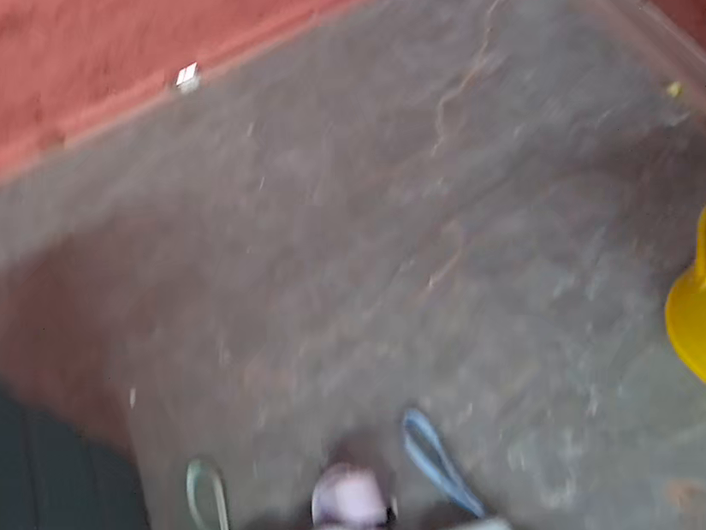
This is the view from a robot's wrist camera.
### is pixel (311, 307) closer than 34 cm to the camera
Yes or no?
no

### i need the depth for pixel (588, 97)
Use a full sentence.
Pixel (588, 97) sits 52.3 cm from the camera.

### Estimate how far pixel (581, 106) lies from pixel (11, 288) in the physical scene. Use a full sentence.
The vector from pixel (11, 288) to pixel (581, 106) has a length of 50.5 cm.

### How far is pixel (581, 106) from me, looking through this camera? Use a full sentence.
The photo places pixel (581, 106) at a depth of 52.0 cm.

